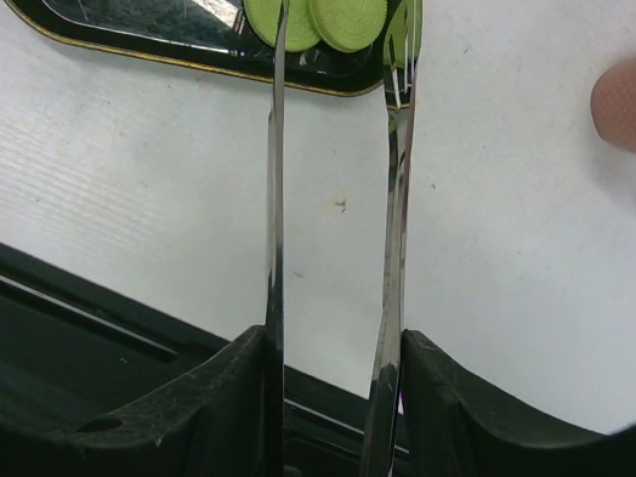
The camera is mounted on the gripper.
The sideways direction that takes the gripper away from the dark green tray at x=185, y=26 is right.
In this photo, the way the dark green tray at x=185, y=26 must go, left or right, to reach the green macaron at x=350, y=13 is right.
